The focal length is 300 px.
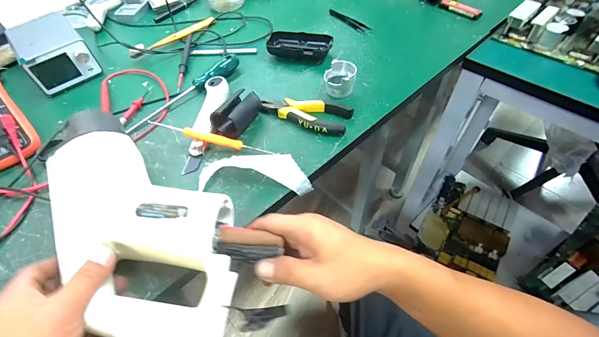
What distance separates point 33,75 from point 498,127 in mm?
1633

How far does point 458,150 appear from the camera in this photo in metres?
1.00

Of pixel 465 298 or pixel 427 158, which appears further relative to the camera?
pixel 427 158

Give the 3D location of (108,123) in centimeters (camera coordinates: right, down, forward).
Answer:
(-22.4, -5.2, 34.6)

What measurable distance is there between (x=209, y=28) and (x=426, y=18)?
1.398 ft

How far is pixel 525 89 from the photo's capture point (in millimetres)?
474

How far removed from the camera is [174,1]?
692 millimetres

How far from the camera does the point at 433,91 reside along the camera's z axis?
33.59 inches

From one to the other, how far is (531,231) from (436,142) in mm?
505

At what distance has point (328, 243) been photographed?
0.25 m

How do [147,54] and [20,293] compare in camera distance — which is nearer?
[20,293]

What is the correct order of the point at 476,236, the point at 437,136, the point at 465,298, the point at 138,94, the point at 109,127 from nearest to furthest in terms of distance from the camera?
the point at 465,298
the point at 109,127
the point at 138,94
the point at 437,136
the point at 476,236

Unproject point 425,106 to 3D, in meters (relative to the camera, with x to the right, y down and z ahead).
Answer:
(0.371, -0.182, 0.908)

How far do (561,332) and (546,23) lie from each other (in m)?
0.47

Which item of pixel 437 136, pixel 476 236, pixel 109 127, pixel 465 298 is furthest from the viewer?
pixel 476 236

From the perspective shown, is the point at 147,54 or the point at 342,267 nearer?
the point at 342,267

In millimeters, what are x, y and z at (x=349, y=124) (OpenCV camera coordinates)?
(68, -60, 418)

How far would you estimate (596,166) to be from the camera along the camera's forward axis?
1123 millimetres

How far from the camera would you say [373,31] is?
562mm

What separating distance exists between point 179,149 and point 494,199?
37.70 inches

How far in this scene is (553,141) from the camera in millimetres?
997

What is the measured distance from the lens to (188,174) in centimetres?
37.6

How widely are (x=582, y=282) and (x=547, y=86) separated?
1.719 ft
